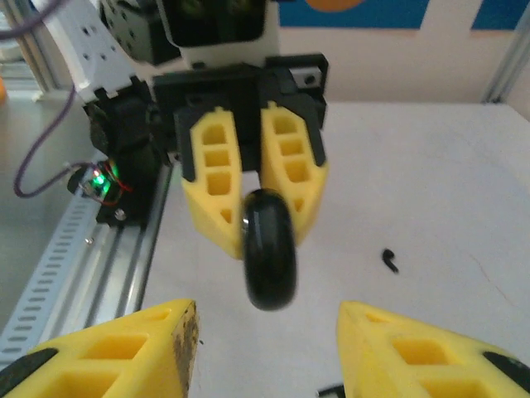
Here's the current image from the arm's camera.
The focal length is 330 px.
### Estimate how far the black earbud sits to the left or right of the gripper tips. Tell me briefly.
About 15.5 centimetres to the right.

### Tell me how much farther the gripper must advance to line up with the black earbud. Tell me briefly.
That'd be 26.3 centimetres.

